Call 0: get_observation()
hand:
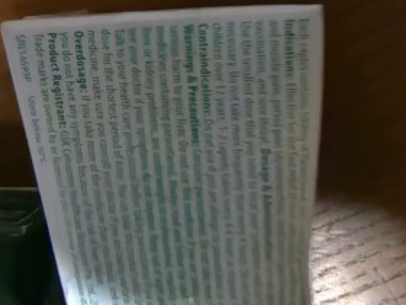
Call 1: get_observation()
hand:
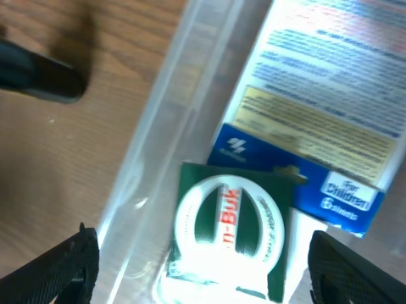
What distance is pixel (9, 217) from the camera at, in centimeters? 25.0 cm
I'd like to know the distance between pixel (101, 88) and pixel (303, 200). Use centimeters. 17.9 cm
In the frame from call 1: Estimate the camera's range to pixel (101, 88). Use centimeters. 23.0 cm
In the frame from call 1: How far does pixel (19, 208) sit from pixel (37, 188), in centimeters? 2.7 cm
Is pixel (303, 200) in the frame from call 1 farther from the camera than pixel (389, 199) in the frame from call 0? Yes
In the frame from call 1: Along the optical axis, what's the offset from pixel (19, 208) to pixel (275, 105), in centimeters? -8.7 cm
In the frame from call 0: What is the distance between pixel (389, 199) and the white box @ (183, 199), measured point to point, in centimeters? 5.1 cm
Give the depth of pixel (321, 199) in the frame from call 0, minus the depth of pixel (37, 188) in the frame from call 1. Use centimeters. -14.0 cm
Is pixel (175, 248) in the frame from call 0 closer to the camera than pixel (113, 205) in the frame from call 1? Yes
